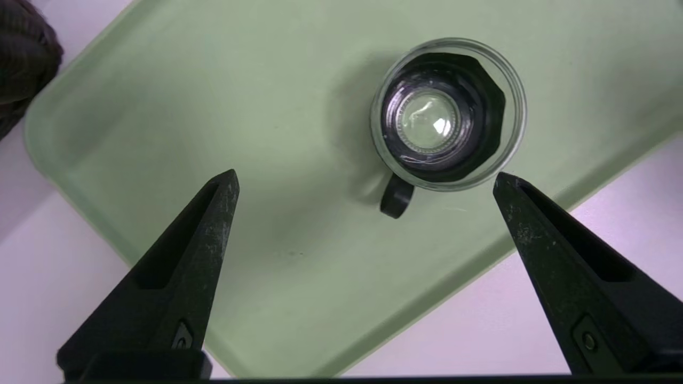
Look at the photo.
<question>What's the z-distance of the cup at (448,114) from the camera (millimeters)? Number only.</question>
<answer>216</answer>
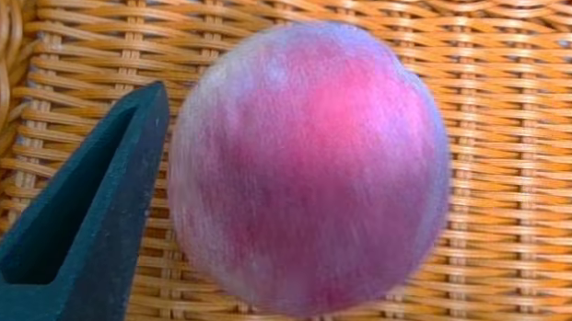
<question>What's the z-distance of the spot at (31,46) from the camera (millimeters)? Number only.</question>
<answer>195</answer>
